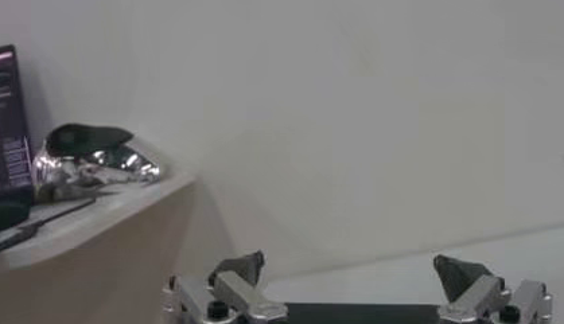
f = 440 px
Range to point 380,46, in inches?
25.7
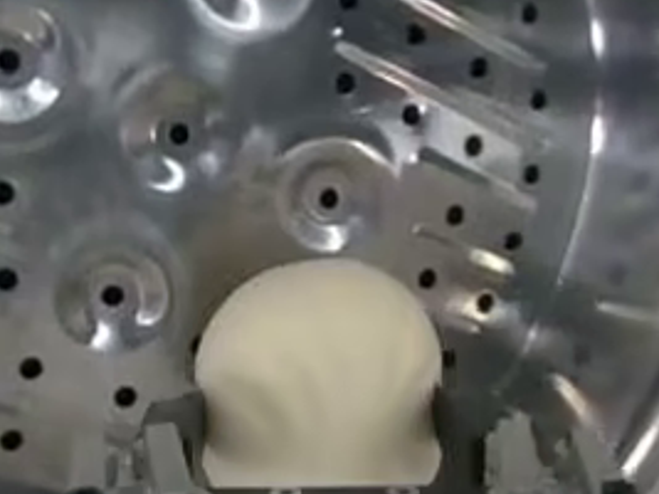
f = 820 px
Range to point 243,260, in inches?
9.8
